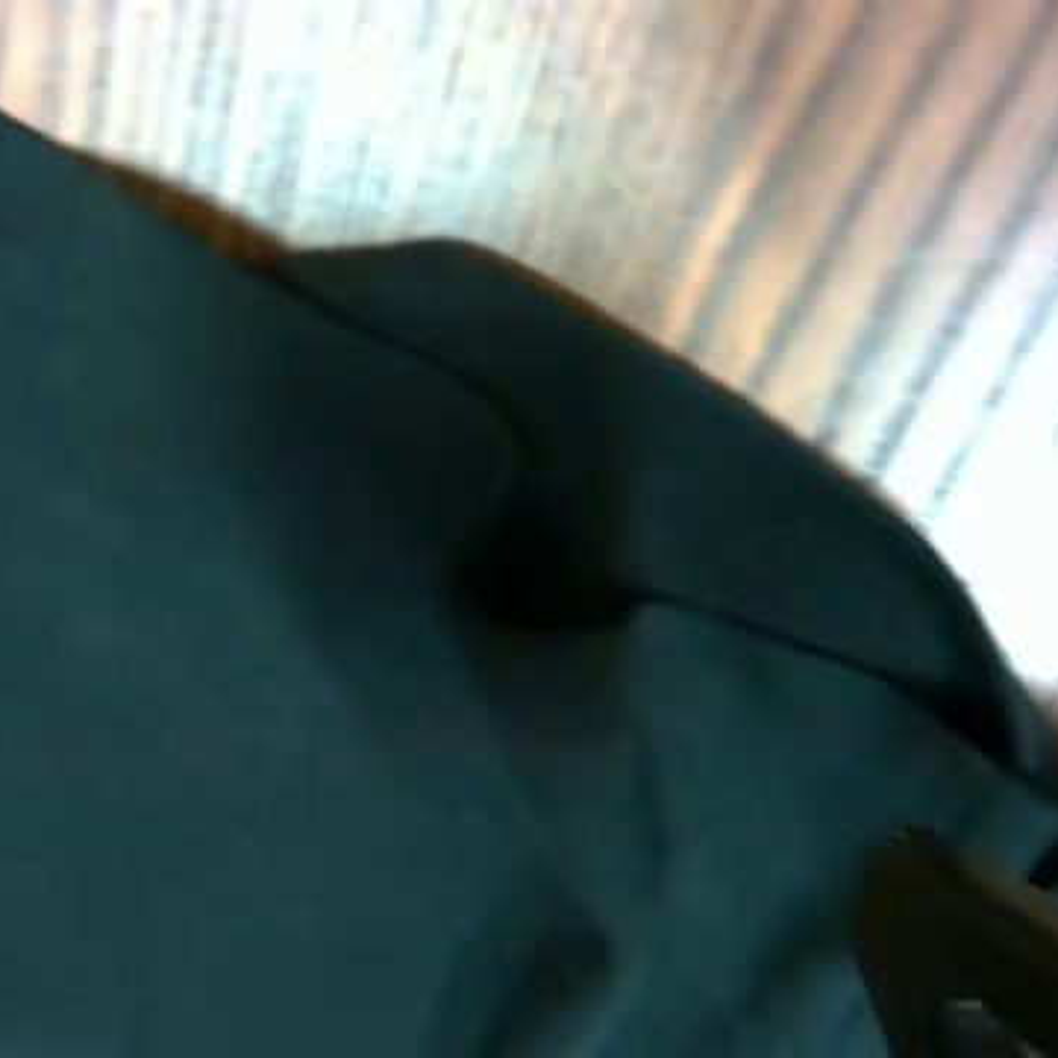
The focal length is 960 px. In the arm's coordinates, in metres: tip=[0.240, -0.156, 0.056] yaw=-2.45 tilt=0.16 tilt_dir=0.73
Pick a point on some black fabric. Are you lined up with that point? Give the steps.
Black fabric: at (421, 686)
Where the gripper would land: (477, 575)
Offset right in the image ≈ -0.010 m
Offset up in the image ≈ -0.023 m
Image right, in the arm's axes = (cos(yaw), sin(yaw)) = (cos(-2.45), sin(-2.45)) = (-0.770, -0.638)
Image up, in the arm's axes = (-sin(yaw), cos(yaw)) = (0.638, -0.770)
Move = offset right × image right + offset up × image up = -0.010 × (-0.770, -0.638) + (-0.023) × (0.638, -0.770) = (-0.007, 0.024) m
Target = tip + move = (0.240, -0.156) + (-0.007, 0.024) = (0.233, -0.132) m
Distance to move = √((-0.007)² + 0.024²) = 0.025 m
Lined up (within 0.02 m)? 0.025 ≥ 0.02, so no
